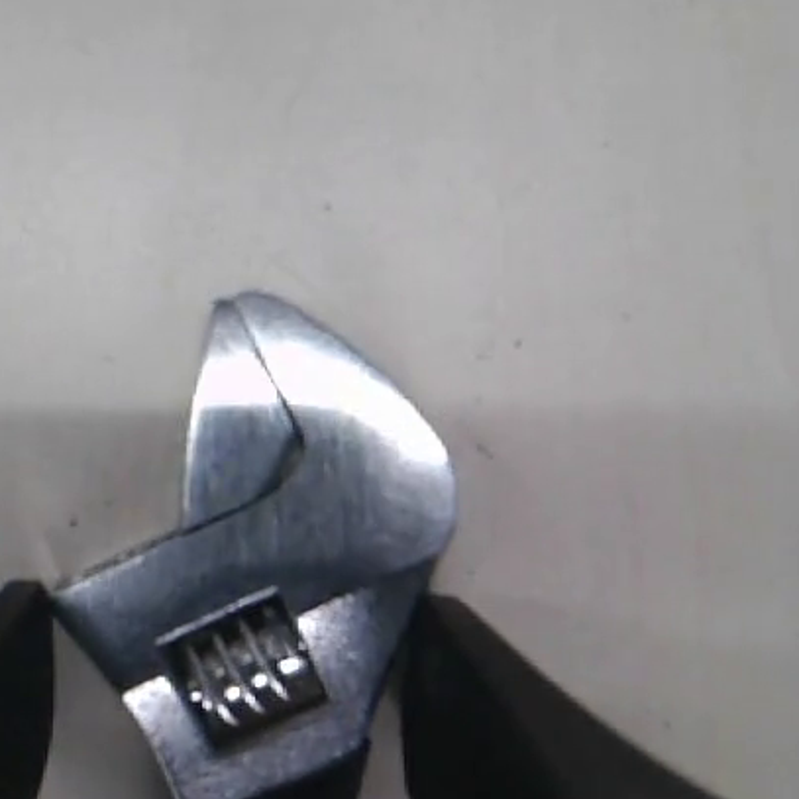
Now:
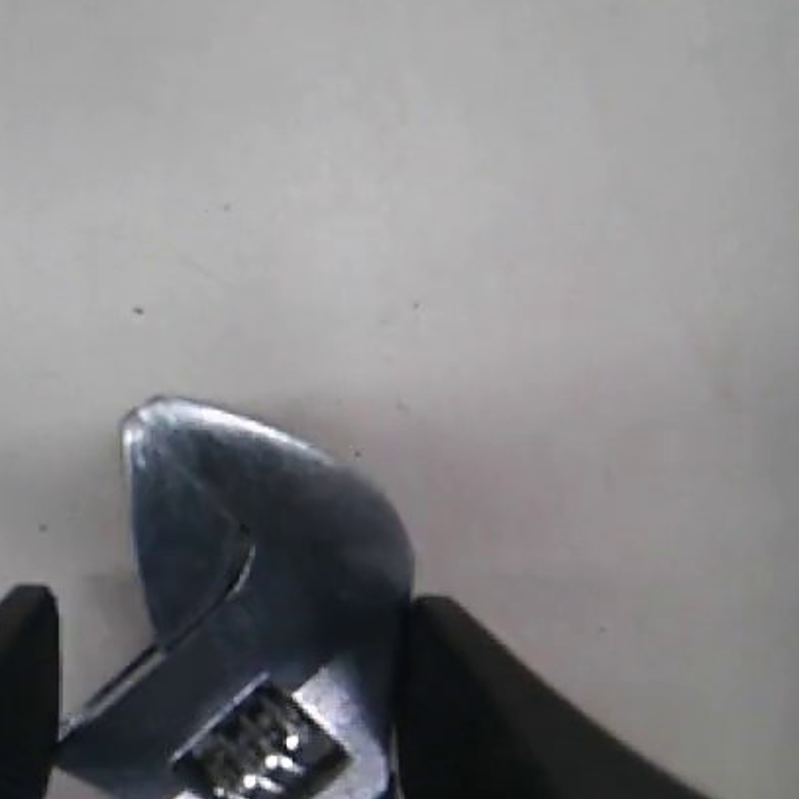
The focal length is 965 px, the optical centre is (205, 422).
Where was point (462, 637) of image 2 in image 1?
on the gripper
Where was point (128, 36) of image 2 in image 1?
out of view
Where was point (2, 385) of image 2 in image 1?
[52, 357]
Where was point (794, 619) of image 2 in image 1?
out of view
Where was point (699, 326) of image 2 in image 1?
out of view
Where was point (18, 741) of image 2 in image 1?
on the gripper
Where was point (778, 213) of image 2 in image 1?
out of view
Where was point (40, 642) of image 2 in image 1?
on the gripper
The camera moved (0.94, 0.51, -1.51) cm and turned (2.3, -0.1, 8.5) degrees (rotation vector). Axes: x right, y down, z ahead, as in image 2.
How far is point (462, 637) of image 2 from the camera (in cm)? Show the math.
Match in image 1: it moves with the camera, so can't triangulate
Depth ≈ 10.5 cm
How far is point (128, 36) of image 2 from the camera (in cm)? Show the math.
Match in image 1: out of view, so can't triangulate
Depth ≈ 13.9 cm
